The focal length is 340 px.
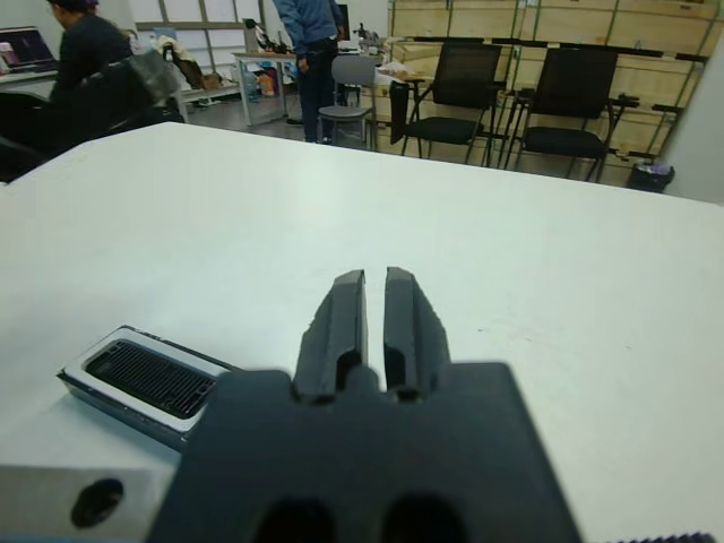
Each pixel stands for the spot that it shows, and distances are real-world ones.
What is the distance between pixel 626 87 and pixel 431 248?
8.553 ft

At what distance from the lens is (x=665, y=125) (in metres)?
2.072

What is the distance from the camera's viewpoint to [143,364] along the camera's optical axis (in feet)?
0.681

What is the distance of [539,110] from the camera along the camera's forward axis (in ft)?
7.111

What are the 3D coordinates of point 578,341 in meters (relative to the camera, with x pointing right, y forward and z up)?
(0.159, 0.260, -0.039)

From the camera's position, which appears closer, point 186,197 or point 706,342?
point 706,342

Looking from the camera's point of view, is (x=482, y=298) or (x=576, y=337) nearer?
(x=576, y=337)

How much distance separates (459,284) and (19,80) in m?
3.002

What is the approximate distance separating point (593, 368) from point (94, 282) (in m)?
0.428

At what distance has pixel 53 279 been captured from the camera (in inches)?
12.32

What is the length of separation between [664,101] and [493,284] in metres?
2.669

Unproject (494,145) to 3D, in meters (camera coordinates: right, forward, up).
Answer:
(0.878, 2.425, 1.049)

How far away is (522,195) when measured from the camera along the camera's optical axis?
0.490 m

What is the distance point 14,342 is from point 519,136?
105.85 inches

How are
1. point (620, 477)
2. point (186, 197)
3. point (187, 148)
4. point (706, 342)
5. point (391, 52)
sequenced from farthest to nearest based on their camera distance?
point (391, 52)
point (187, 148)
point (186, 197)
point (706, 342)
point (620, 477)

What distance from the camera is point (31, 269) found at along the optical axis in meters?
0.326

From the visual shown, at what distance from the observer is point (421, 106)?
8.296 feet

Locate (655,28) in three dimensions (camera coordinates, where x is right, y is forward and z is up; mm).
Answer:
(1666, 1892, 1546)

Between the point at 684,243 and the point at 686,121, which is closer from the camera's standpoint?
the point at 684,243

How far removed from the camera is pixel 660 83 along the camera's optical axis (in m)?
1.991

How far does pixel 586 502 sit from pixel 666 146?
2830mm

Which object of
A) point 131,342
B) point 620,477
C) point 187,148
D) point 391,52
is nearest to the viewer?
point 620,477

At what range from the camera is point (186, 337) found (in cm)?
25.8
